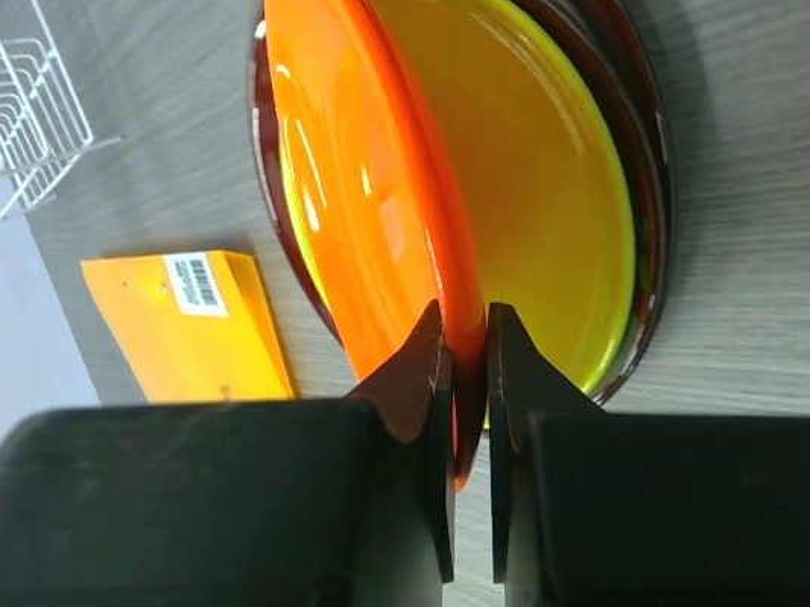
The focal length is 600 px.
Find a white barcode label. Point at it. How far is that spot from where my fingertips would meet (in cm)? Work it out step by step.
Where the fingertips would meet: pixel (475, 313), depth ≈ 14.9 cm
White barcode label: pixel (189, 271), depth ≈ 37.7 cm
Forward = object depth − fingertip depth = 37.7 − 14.9 = 22.8 cm
Right of the fingertips ≈ -18.7 cm
Down from the fingertips ≈ 0.1 cm
Total distance = √(forward² + right² + down²) = √(22.8² + (-18.7)² + 0.1²) = 29.5 cm
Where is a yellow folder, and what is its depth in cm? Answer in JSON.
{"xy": [189, 318], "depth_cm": 40.6}
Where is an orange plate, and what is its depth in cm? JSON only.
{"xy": [379, 204], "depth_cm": 19.0}
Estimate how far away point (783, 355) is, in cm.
16.6
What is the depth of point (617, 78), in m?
0.151
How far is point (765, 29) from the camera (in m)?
0.145
